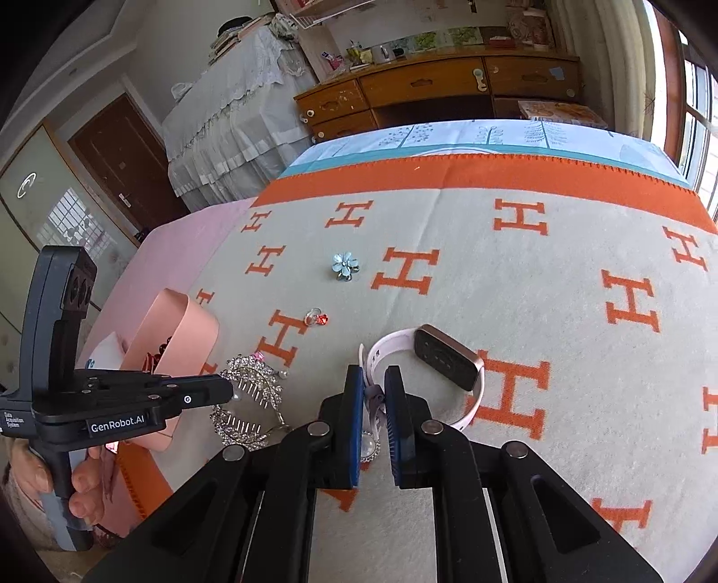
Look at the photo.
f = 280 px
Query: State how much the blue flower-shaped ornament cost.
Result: Can't tell from the photo
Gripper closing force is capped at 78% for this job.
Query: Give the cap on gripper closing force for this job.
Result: 78%
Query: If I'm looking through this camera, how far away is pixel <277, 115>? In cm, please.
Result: 104.3 cm
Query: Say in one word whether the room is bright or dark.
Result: Bright
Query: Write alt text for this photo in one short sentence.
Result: Black grippers work over a bed blanket patterned with orange H shapes, with a watch and jewelry scattered on it.
